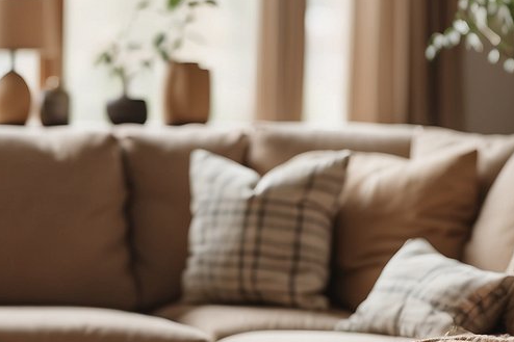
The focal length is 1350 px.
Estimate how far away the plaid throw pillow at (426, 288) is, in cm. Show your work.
Opposite edges: (341, 322), (499, 321)
Real span: about 35.1 cm
Span in the image = sqrt((499 - 341)^2 + (322 - 321)^2) = 158 px
Distance = focal length * real span / span in the image = 1350 * 35.1 / 158 = 299.9 cm
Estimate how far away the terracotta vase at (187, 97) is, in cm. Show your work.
Opposite edges: (187, 62), (187, 124)
Real span: about 20.6 cm
Span in the image = 124 - 62 = 62 px
Distance = focal length * real span / span in the image = 1350 * 20.6 / 62 = 448.5 cm
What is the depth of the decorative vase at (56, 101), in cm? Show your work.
Opposite edges: (53, 76), (53, 126)
Real span: about 16.8 cm
Span in the image = 126 - 76 = 50 px
Distance = focal length * real span / span in the image = 1350 * 16.8 / 50 = 453.6 cm
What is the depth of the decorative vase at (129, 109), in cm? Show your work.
Opposite edges: (104, 109), (148, 109)
Real span: about 14.3 cm
Span in the image = 148 - 104 = 44 px
Distance = focal length * real span / span in the image = 1350 * 14.3 / 44 = 438.8 cm
